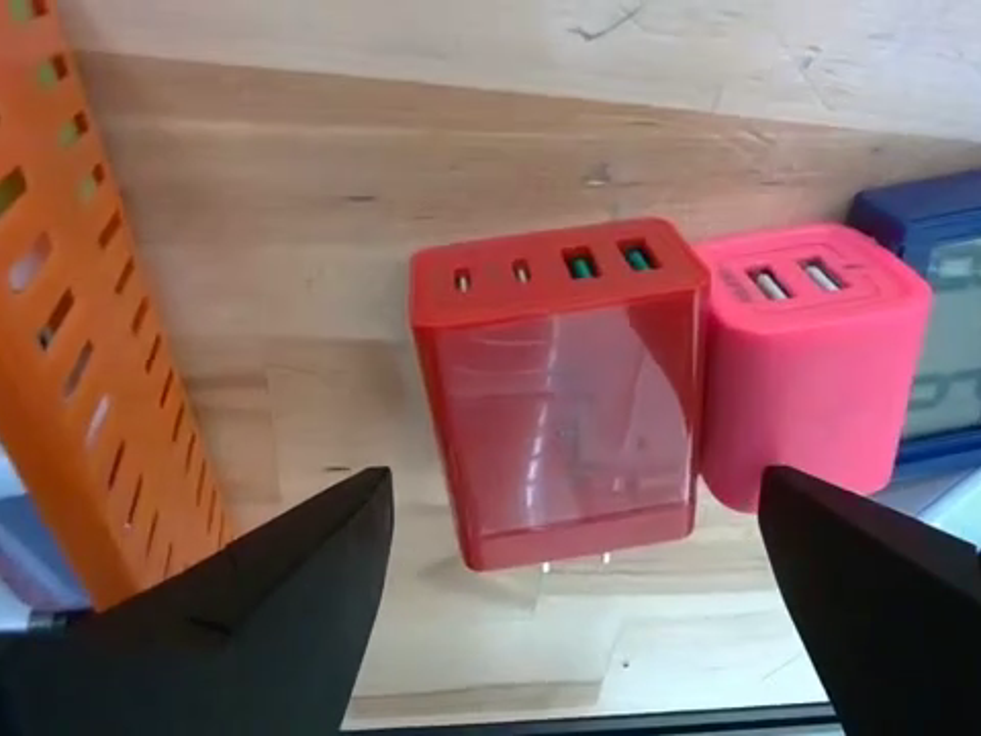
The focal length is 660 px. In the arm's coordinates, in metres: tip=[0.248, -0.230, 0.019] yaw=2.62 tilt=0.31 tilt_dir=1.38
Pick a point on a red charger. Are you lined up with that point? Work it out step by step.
Red charger: at (556, 389)
Where the gripper would land: (579, 477)
Error right in the image ~ -0.004 m
Error up in the image ~ 0.017 m
Image right, in the arm's axes = (cos(yaw), sin(yaw)) = (cos(2.62), sin(2.62)) = (-0.867, 0.498)
Image up, in the arm's axes = (-sin(yaw), cos(yaw)) = (-0.498, -0.867)
Move = error right * image right + error up * image up = -0.004 * (-0.867, 0.498) + 0.017 * (-0.498, -0.867) = (-0.005, -0.017) m
Target = tip + move = (0.248, -0.230) + (-0.005, -0.017) = (0.243, -0.247) m
Distance to move = sqrt((-0.005)**2 + (-0.017)**2) = 0.018 m
Lined up (within 0.02 m)? 0.018 < 0.02, so yes
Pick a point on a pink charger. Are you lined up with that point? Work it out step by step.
Pink charger: at (816, 364)
Where the gripper would land: (579, 477)
Error right in the image ~ 0.034 m
Error up in the image ~ 0.023 m
Image right, in the arm's axes = (cos(yaw), sin(yaw)) = (cos(2.62), sin(2.62)) = (-0.867, 0.498)
Image up, in the arm's axes = (-sin(yaw), cos(yaw)) = (-0.498, -0.867)
Move = error right * image right + error up * image up = 0.034 * (-0.867, 0.498) + 0.023 * (-0.498, -0.867) = (-0.041, -0.003) m
Target = tip + move = (0.248, -0.230) + (-0.041, -0.003) = (0.207, -0.233) m
Distance to move = sqrt((-0.041)**2 + (-0.003)**2) = 0.041 m
Lined up (within 0.02 m)? 0.041 >= 0.02, so no
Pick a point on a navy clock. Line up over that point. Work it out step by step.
Navy clock: at (975, 289)
Where the gripper would land: (579, 477)
Error right in the image ~ 0.073 m
Error up in the image ~ 0.023 m
Image right, in the arm's axes = (cos(yaw), sin(yaw)) = (cos(2.62), sin(2.62)) = (-0.867, 0.498)
Image up, in the arm's axes = (-sin(yaw), cos(yaw)) = (-0.498, -0.867)
Move = error right * image right + error up * image up = 0.073 * (-0.867, 0.498) + 0.023 * (-0.498, -0.867) = (-0.075, 0.016) m
Target = tip + move = (0.248, -0.230) + (-0.075, 0.016) = (0.173, -0.214) m
Distance to move = sqrt((-0.075)**2 + 0.016**2) = 0.077 m
Lined up already (within 0.02 m)? 0.077 >= 0.02, so no
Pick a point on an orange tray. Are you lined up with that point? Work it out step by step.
Orange tray: at (35, 307)
Where the gripper would land: (579, 477)
Error right in the image ~ -0.063 m
Error up in the image ~ 0.045 m
Image right, in the arm's axes = (cos(yaw), sin(yaw)) = (cos(2.62), sin(2.62)) = (-0.867, 0.498)
Image up, in the arm's axes = (-sin(yaw), cos(yaw)) = (-0.498, -0.867)
Move = error right * image right + error up * image up = -0.063 * (-0.867, 0.498) + 0.045 * (-0.498, -0.867) = (0.032, -0.070) m
Target = tip + move = (0.248, -0.230) + (0.032, -0.070) = (0.280, -0.300) m
Distance to move = sqrt(0.032**2 + (-0.070)**2) = 0.077 m
Lined up (within 0.02 m)? 0.077 >= 0.02, so no
